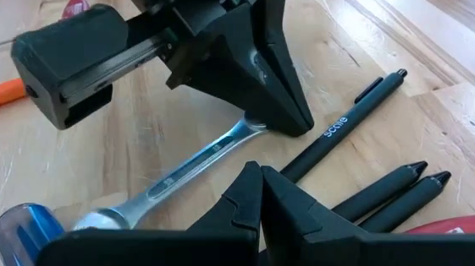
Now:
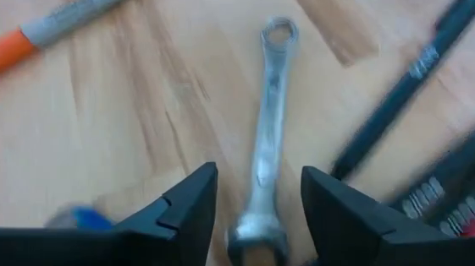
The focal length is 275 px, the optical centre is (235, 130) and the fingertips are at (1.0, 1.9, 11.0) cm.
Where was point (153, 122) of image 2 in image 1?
[114, 152]
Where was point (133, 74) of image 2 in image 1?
[108, 115]
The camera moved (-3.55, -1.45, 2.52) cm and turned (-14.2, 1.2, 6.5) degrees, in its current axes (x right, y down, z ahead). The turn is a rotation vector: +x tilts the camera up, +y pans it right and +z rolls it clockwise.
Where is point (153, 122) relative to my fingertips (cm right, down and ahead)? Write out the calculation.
Match in image 1: (114, 152)
Lens distortion: small
With the camera's turn undone = (114, 152) rotated by (14.2, -1.2, -6.5) degrees = (106, 98)
Disparity in x = 106 - 153 = -47 px
Pixels from centre = 106 - 235 = -129 px
Depth = (focal length * move right - pixels from centre * move ahead) / disparity = (275 * (-3.55) - (-129) * 2.52) / (-47) = (-976.25 - (-325.08)) / (-47) = -651.17 / (-47) = 13.9 cm
Right of the camera = (x - centre x) * depth / focal length = (153 - 235) * 13.9 / 275 = -4.1 cm
Down from the camera = (y - centre y) * depth / focal length = (122 - 130) * 13.9 / 275 = -0.4 cm
Offset = (right, down, depth) - fingertips = (-4.1, -0.4, 13.9) - (1.0, 1.9, 11.0) = (-5.1, -2.3, 2.9) cm
Would the fingertips close on that exact spot? no
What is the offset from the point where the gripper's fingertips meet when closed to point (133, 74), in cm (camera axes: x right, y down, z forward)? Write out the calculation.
Match in image 1: (108, 115)
Lens distortion: small
With the camera's turn undone = (108, 115) rotated by (14.2, -1.2, -6.5) degrees = (91, 60)
Disparity in x = 91 - 133 = -42 px
Pixels from centre = 91 - 235 = -144 px
Depth = (focal length * move right - pixels from centre * move ahead) / disparity = (275 * (-3.55) - (-144) * 2.52) / (-42) = (-976.25 - (-362.88)) / (-42) = -613.37 / (-42) = 14.6 cm
Right of the camera = (x - centre x) * depth / focal length = (133 - 235) * 14.6 / 275 = -5.4 cm
Down from the camera = (y - centre y) * depth / focal length = (74 - 130) * 14.6 / 275 = -3.0 cm
Offset = (right, down, depth) - fingertips = (-5.4, -3.0, 14.6) - (1.0, 1.9, 11.0) = (-6.4, -4.9, 3.6) cm
Would the fingertips close on that exact spot? no
